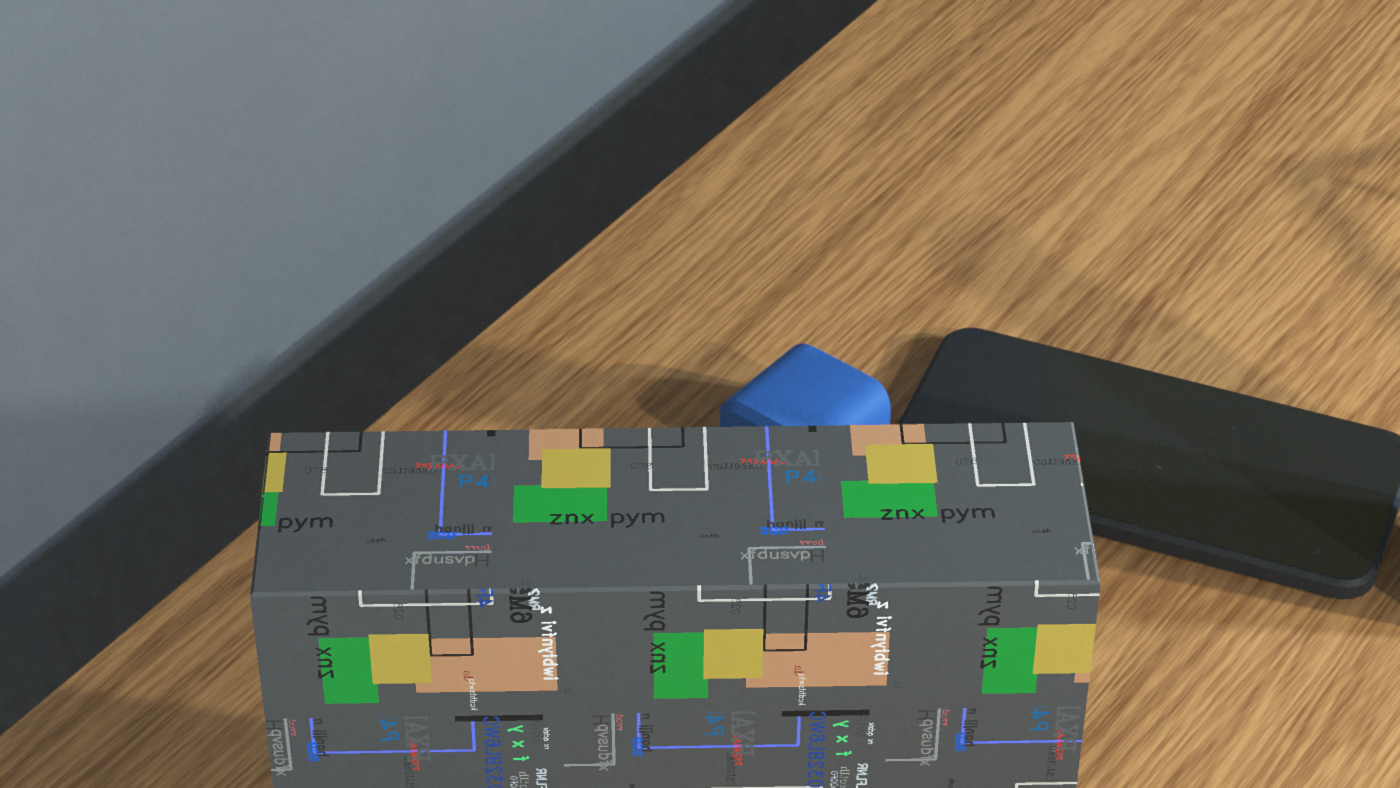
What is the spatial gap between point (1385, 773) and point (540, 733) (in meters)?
0.274

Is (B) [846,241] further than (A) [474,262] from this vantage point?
No

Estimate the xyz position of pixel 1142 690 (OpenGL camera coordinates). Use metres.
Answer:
(0.130, -0.087, -0.954)

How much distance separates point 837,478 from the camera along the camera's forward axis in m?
0.790

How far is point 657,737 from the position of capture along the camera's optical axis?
794 mm

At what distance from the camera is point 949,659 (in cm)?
77.9

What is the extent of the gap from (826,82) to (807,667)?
17.43 inches

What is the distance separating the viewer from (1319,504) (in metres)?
1.002

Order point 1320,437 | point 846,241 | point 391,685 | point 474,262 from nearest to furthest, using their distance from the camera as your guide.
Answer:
point 391,685, point 1320,437, point 846,241, point 474,262

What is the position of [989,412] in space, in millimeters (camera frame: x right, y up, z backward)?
(92, -6, -1034)

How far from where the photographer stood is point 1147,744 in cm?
93.8

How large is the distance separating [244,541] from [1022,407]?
0.250 metres

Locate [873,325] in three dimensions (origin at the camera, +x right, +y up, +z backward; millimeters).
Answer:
(58, 23, -1080)

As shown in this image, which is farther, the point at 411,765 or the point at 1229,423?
the point at 1229,423

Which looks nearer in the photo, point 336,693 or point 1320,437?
point 336,693

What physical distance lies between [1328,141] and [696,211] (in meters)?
0.229

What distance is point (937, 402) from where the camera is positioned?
3.405 feet

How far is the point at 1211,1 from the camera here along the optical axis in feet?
4.016

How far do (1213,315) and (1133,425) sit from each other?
74mm

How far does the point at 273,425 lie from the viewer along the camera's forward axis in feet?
3.693

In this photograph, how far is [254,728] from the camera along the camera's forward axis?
0.941m

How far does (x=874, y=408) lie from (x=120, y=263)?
0.241 metres

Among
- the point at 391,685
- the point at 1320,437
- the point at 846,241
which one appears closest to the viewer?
the point at 391,685
